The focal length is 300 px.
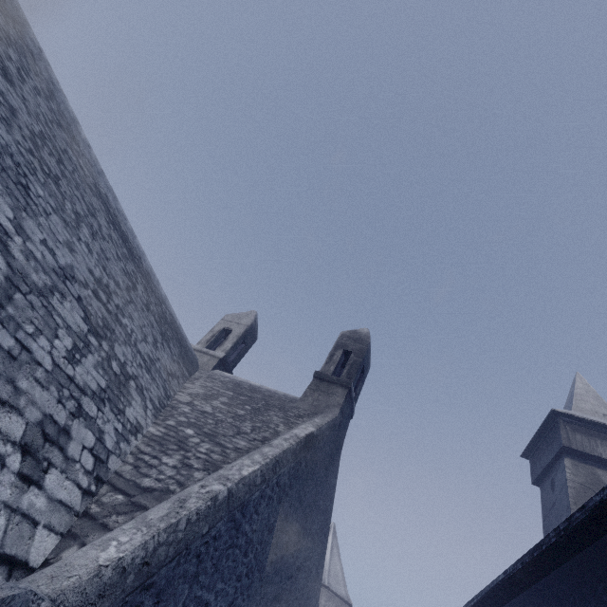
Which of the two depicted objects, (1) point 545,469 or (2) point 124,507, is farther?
(1) point 545,469

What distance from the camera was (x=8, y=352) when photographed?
9.58ft

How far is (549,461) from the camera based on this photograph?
45.2ft

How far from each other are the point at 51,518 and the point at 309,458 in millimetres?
4951

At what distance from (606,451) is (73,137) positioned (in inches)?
832

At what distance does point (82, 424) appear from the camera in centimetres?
369

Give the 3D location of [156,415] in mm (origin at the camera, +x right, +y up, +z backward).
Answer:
(-2944, -2258, -6098)

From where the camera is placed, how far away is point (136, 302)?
7.10 metres

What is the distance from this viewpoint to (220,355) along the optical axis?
12.6 meters

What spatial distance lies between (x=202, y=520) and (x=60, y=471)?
5.05 feet

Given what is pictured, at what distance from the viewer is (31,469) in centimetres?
275

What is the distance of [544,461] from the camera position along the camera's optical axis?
46.7 feet

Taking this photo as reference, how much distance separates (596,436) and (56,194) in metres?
19.9

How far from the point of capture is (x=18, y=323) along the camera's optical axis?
318cm

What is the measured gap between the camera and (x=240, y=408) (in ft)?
26.0

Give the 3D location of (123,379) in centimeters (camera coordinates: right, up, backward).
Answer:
(-306, -130, -516)

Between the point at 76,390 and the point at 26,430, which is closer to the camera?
the point at 26,430

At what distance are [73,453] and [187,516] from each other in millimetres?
1456

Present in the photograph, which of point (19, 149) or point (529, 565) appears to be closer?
point (19, 149)

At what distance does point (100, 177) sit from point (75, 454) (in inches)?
287

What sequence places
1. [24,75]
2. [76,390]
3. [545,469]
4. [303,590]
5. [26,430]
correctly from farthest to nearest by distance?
[545,469] > [303,590] > [24,75] > [76,390] > [26,430]

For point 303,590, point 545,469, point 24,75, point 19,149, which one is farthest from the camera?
point 545,469

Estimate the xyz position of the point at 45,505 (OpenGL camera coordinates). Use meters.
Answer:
(-2.36, -1.84, -2.77)
